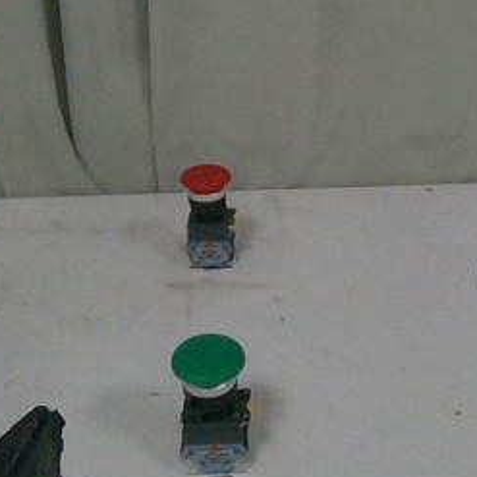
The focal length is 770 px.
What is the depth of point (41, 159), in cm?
68.4
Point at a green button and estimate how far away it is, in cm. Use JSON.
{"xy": [207, 362], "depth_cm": 39.9}
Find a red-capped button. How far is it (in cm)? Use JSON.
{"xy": [207, 178], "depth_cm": 58.2}
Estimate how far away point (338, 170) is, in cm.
70.6
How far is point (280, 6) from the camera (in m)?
0.604
